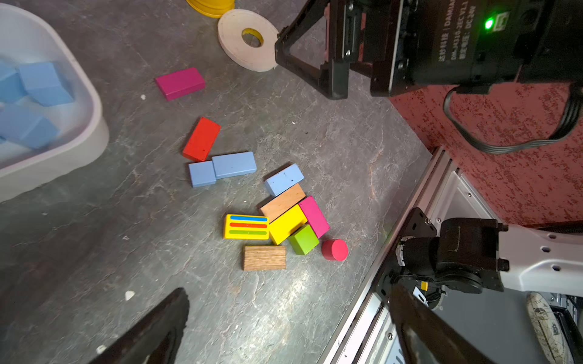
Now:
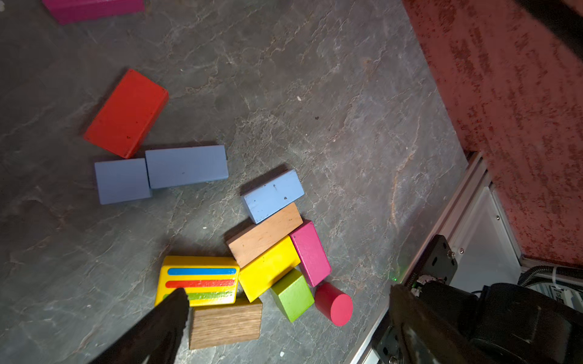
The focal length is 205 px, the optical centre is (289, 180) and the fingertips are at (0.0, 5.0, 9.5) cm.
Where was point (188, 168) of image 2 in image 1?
[234, 165]
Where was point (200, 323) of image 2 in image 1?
[248, 254]
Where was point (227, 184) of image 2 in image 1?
[255, 176]
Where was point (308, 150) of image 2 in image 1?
[304, 153]
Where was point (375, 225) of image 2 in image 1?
[359, 200]
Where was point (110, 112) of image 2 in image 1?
[194, 138]
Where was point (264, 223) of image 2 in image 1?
[281, 195]
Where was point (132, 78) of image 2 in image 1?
[203, 121]
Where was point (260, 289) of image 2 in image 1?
[283, 237]
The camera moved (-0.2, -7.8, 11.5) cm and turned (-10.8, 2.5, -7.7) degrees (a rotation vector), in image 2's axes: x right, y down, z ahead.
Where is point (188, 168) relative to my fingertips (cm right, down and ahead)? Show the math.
Same point in image 1: (234, 165)
Lens distortion: small
Without the rotation = (234, 165) rotated by (10.8, -2.5, 7.7) degrees = (227, 116)
Disparity in y = 116 - 168 = -52 px
Pixels from centre = 116 - 180 = -64 px
Depth = (focal length * move down - pixels from centre * move ahead) / disparity = (205 * (-7.8) - (-64) * 11.5) / (-52) = (-1599 - (-736)) / (-52) = -863 / (-52) = 16.6 cm
Right of the camera = (x - centre x) * depth / focal length = (188 - 289) * 16.6 / 205 = -8.2 cm
Down from the camera = (y - centre y) * depth / focal length = (168 - 180) * 16.6 / 205 = -1.0 cm
Offset = (right, down, depth) - fingertips = (-8.2, -1.0, 16.6) - (0.0, 5.0, 9.5) = (-8.2, -6.0, 7.1) cm
If I closed now, would that point be between the fingertips? no
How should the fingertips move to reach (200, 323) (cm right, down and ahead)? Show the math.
Same point in image 1: (248, 254)
Lens distortion: small
Without the rotation = (248, 254) rotated by (10.8, -2.5, 7.7) degrees = (234, 207)
Disparity in y = 207 - 323 = -116 px
Pixels from centre = 207 - 180 = 27 px
Depth = (focal length * move down - pixels from centre * move ahead) / disparity = (205 * (-7.8) - 27 * 11.5) / (-116) = (-1599 - 310.5) / (-116) = -1909.5 / (-116) = 16.5 cm
Right of the camera: about -7.2 cm
Down from the camera: about 10.8 cm
Offset = (right, down, depth) - fingertips = (-7.2, 10.8, 16.5) - (0.0, 5.0, 9.5) = (-7.2, 5.8, 7.0) cm
If I closed now, would that point be between the fingertips? no
